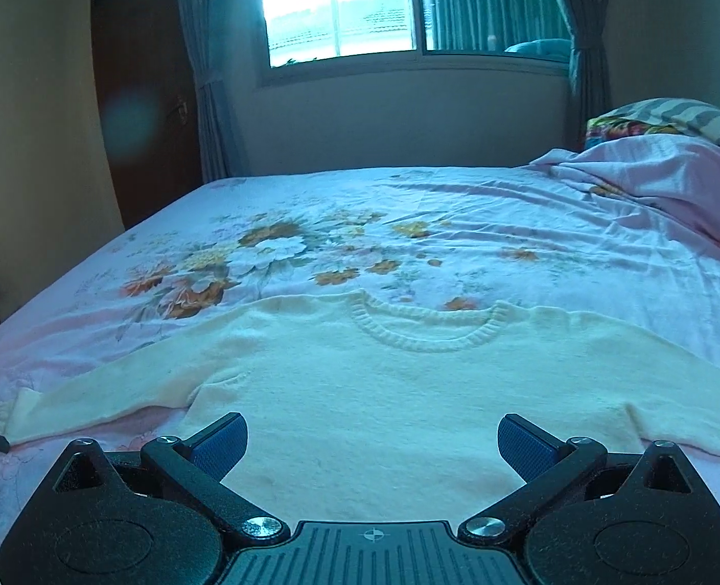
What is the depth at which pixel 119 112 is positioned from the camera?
196.3 cm

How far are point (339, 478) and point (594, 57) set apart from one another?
1.99 metres

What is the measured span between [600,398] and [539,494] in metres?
0.27

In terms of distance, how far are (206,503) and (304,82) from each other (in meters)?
2.06

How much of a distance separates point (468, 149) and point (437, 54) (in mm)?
525

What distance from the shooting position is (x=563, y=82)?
1477mm

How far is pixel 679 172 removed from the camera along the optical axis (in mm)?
532

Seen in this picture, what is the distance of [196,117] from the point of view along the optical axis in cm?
188.4

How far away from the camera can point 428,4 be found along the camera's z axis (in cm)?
168.6

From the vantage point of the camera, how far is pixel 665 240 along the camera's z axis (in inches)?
21.15

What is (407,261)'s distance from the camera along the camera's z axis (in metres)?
0.53

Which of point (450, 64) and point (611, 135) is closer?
point (611, 135)

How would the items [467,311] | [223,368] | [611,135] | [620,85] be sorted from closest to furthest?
[223,368] < [467,311] < [611,135] < [620,85]

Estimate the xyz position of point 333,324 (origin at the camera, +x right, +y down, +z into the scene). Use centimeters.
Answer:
(-2.8, 3.4, 40.1)

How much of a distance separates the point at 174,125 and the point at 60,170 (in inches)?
34.52

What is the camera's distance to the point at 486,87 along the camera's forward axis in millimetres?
1596

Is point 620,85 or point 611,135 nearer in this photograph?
point 611,135

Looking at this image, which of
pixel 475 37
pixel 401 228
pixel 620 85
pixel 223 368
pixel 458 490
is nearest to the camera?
pixel 458 490

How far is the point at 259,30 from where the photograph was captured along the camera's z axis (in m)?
1.68

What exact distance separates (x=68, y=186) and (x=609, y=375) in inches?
111.55

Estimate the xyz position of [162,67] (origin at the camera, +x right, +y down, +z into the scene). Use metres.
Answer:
(-1.175, -1.370, 1.765)

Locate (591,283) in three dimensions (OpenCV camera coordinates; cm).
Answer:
(29.4, -1.6, 42.4)
